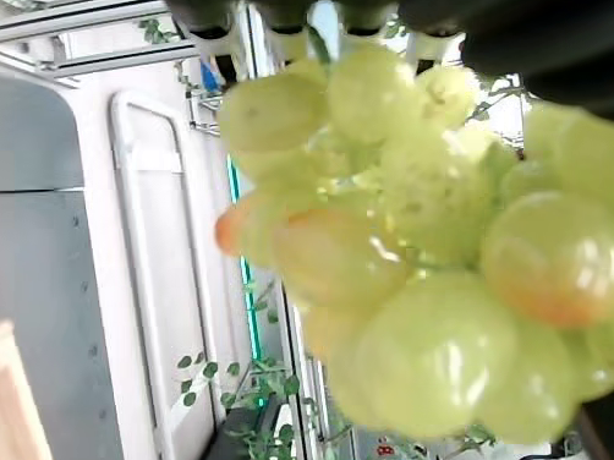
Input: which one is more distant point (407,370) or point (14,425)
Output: Point (14,425)
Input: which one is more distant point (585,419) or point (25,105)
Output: Point (25,105)
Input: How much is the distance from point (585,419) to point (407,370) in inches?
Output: 1.8 inches
